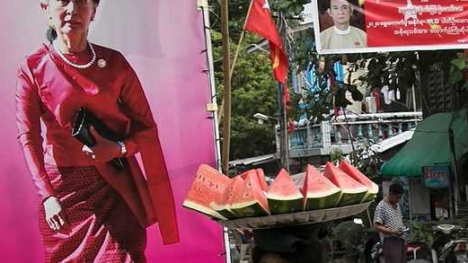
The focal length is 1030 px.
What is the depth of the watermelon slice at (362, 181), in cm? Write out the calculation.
Endpoints: (344, 158), (370, 200)
Real span ≈ 19.2 cm
Span in pixels = √((370 − 344)² + (200 − 158)²) = 49 px
Depth = focal length × real span ÷ span in pixels = 1030 × 19.2 ÷ 49 = 403.6 cm
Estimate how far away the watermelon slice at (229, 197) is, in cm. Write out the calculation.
Endpoints: (243, 179), (218, 213)
Real span ≈ 15.5 cm
Span in pixels = √((243 − 218)² + (213 − 179)²) = 42 px
Depth = focal length × real span ÷ span in pixels = 1030 × 15.5 ÷ 42 = 380.1 cm
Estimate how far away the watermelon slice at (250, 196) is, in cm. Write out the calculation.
Endpoints: (250, 170), (250, 216)
Real span ≈ 16.6 cm
Span in pixels = 216 − 170 = 46 px
Depth = focal length × real span ÷ span in pixels = 1030 × 16.6 ÷ 46 = 371.7 cm
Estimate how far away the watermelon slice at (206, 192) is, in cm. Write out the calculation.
Endpoints: (217, 170), (199, 213)
Real span ≈ 19.5 cm
Span in pixels = √((217 − 199)² + (213 − 170)²) = 47 px
Depth = focal length × real span ÷ span in pixels = 1030 × 19.5 ÷ 47 = 427.3 cm
